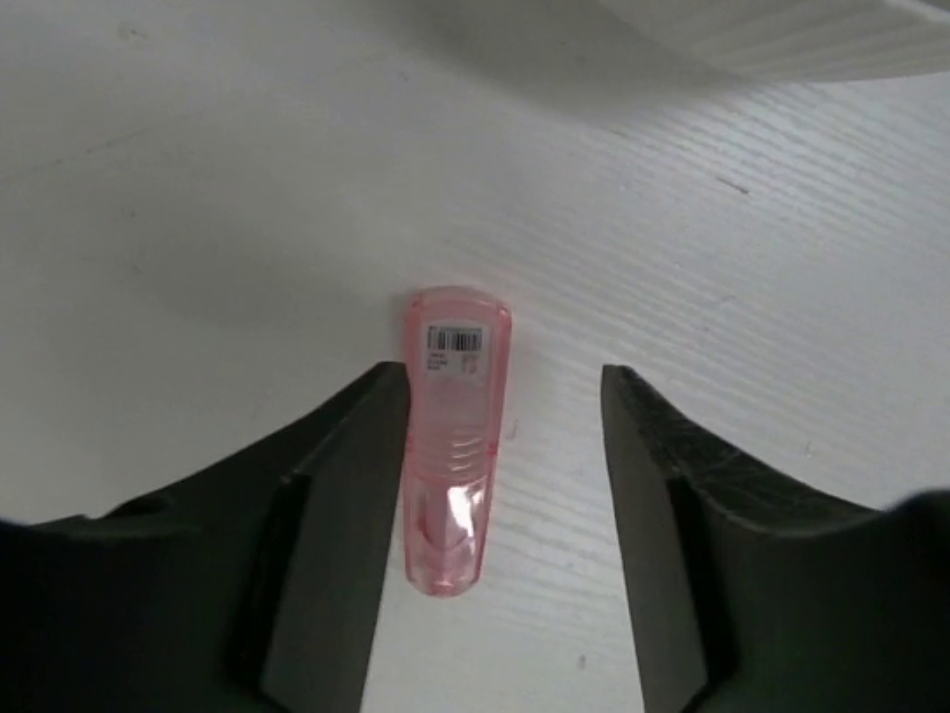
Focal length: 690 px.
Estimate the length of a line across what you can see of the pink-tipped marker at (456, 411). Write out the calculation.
Physical size ≈ 8.8 cm
Endpoints: (455, 595), (458, 287)
Size in the image = sqrt((458 - 455)^2 + (595 - 287)^2) = 308 px
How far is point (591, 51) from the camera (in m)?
0.171
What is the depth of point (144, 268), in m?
0.169
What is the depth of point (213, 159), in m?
0.166
